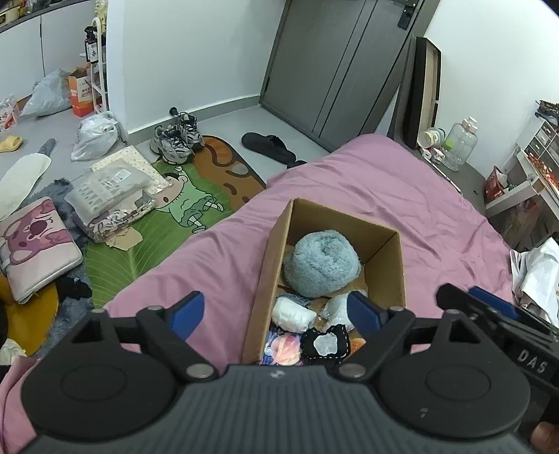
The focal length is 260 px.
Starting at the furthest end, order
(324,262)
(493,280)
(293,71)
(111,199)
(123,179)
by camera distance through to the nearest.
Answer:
(293,71) → (123,179) → (111,199) → (493,280) → (324,262)

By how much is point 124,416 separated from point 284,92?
165.4 cm

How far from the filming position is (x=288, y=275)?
0.32 m

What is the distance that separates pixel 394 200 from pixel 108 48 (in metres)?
1.27

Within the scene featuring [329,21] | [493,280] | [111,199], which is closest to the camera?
[493,280]

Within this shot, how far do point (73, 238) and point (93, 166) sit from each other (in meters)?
0.38

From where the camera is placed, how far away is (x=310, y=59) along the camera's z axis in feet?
3.92

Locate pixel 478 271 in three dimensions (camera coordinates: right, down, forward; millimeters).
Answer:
(451, 86, 449)

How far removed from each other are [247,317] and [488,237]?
0.66m

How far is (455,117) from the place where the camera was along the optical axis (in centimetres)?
87.7

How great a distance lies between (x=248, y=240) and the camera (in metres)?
0.36

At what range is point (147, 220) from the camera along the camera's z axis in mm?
854

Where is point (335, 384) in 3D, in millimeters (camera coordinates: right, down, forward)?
(14, 37, 55)

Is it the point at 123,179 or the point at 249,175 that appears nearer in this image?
the point at 123,179

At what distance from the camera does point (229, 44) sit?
3.498 feet

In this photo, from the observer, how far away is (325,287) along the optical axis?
296 mm

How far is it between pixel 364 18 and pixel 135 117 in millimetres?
1191

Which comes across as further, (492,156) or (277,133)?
(277,133)

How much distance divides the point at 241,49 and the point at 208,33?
25.7 cm

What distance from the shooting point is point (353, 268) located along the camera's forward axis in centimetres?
30.3

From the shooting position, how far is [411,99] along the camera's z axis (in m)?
0.70

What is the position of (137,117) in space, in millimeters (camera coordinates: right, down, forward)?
(-653, -543, 1011)
